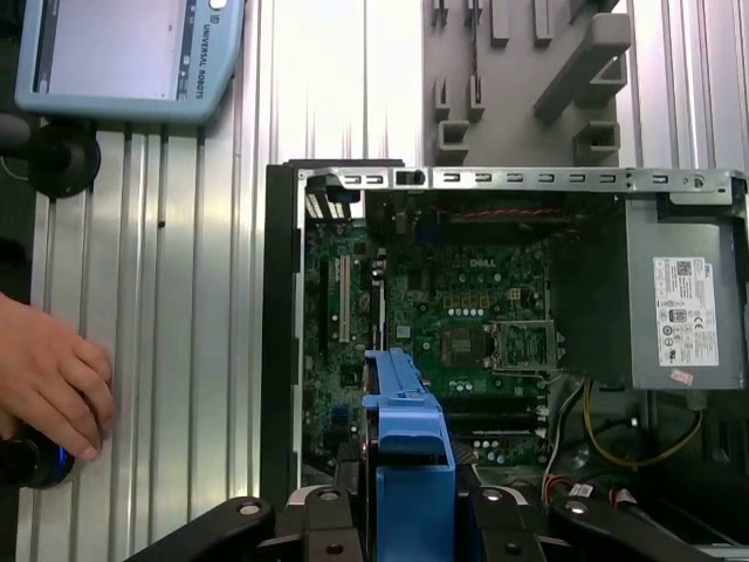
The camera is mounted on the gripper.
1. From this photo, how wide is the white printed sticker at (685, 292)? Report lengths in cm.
4.1 cm
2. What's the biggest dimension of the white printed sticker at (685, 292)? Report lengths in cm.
7.7 cm
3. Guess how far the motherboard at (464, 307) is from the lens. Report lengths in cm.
46.8 cm
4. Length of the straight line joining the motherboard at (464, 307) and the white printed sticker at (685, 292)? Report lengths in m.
0.192 m
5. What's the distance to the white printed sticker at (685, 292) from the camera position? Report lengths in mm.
331 mm
